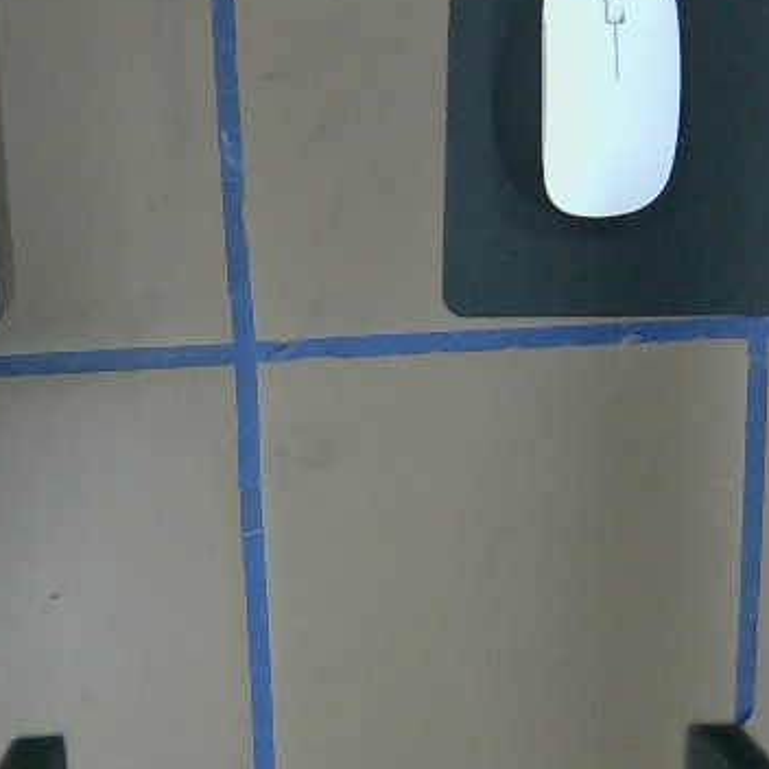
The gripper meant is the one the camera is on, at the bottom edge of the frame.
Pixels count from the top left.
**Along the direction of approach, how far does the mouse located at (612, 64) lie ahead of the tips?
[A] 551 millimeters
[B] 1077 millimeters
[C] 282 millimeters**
[C]

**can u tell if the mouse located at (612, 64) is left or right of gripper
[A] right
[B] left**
[A]

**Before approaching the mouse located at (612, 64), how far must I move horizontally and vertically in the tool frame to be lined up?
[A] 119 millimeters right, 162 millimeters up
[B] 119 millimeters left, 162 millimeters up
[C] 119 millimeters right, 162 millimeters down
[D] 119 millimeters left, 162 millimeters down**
[A]

